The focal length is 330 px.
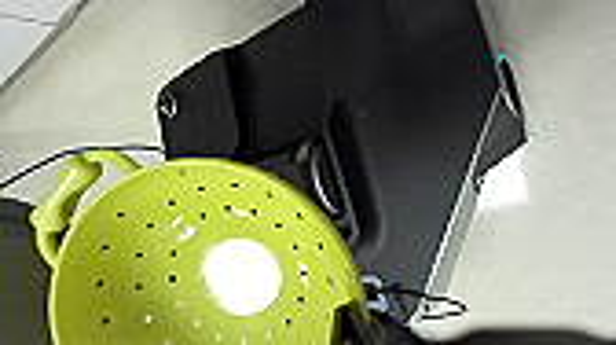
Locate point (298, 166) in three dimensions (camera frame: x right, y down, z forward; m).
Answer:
(-0.011, -0.007, 0.424)

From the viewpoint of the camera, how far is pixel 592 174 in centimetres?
60.9

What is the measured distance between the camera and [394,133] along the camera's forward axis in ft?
1.507

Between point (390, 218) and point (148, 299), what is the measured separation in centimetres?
36.5

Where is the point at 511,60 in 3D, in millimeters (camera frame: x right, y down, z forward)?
(391, -215, 633)

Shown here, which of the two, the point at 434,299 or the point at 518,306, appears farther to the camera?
the point at 518,306

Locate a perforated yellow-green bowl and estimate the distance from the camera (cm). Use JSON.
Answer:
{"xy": [185, 266], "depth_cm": 15.2}

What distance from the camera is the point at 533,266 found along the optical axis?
67.4cm

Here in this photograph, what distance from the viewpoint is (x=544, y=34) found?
0.606 m

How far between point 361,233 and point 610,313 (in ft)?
1.828

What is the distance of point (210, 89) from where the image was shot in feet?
2.160

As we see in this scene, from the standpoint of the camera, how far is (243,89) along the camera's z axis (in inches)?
25.92

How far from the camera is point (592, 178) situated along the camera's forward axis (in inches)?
24.02

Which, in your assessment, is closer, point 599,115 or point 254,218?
point 254,218

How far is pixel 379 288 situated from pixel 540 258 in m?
0.417

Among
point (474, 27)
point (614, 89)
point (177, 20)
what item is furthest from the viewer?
point (177, 20)

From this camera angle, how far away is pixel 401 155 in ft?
1.491

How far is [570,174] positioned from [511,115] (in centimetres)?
33.2
